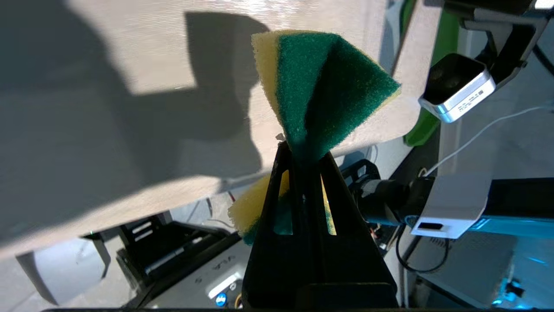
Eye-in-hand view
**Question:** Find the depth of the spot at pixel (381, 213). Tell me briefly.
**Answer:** That's 51.4 cm.

